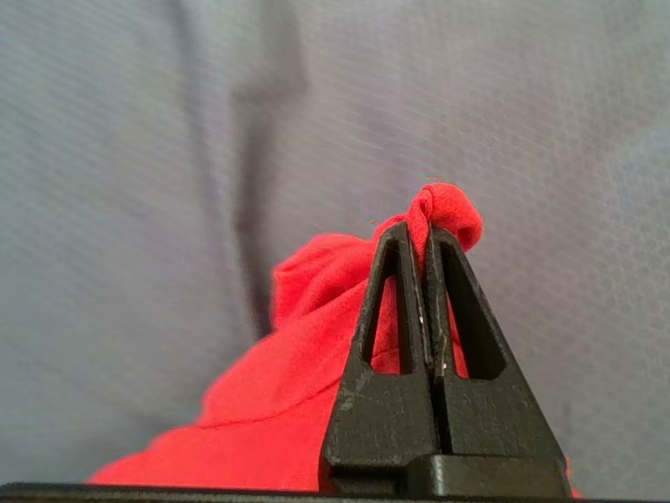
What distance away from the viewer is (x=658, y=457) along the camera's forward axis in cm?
18.9

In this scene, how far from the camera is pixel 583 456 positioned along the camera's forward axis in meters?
0.193

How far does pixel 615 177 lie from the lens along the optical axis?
0.700ft

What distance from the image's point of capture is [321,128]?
0.800ft

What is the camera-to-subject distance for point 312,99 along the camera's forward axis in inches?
9.62

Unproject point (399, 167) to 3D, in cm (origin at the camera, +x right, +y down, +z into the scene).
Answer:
(3.5, -4.5, 23.8)

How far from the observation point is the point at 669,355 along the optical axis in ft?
0.639

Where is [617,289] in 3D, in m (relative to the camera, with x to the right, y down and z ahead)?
(0.135, 0.018, 0.202)

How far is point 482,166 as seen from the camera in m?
0.226

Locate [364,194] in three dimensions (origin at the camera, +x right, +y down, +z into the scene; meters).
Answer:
(0.016, -0.031, 0.241)

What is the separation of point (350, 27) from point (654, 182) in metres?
0.178

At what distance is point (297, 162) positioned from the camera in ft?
0.803

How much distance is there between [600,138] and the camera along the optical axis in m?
0.214
